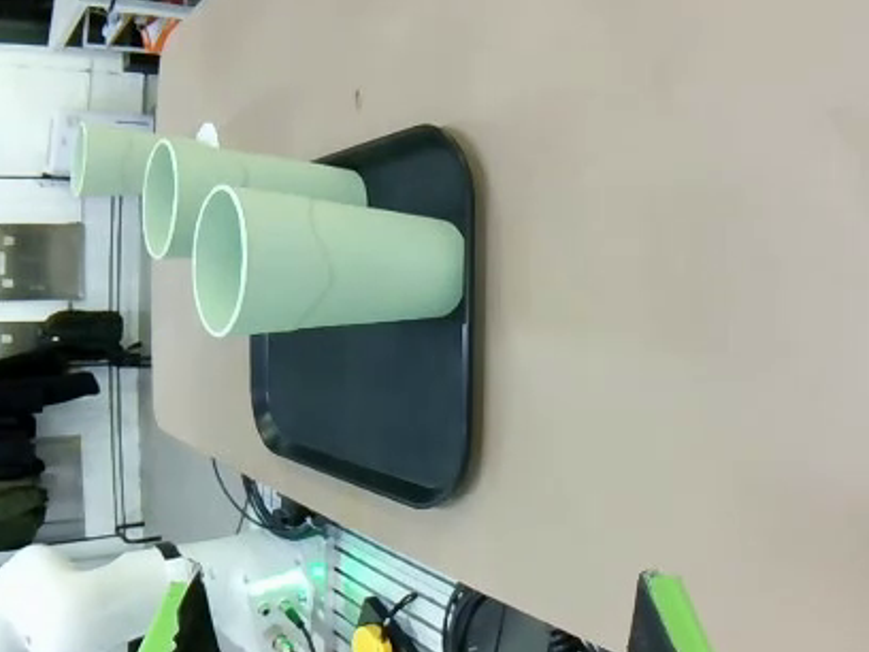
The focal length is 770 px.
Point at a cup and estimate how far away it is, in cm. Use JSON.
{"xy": [284, 263], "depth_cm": 40.8}
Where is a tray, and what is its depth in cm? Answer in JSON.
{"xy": [365, 405], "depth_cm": 61.1}
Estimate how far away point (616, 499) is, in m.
0.401
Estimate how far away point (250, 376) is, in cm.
76.5
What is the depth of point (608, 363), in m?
0.402
